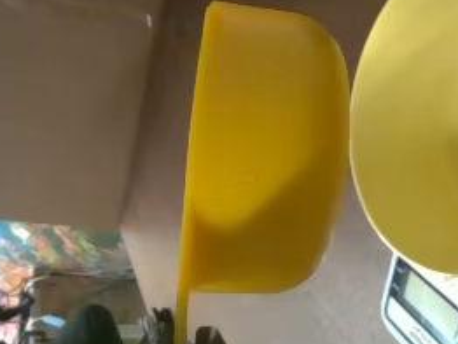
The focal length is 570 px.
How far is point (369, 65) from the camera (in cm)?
24.7
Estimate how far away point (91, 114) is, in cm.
99.1
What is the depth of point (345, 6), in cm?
42.1
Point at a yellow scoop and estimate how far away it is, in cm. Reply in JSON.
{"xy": [268, 135], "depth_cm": 10.5}
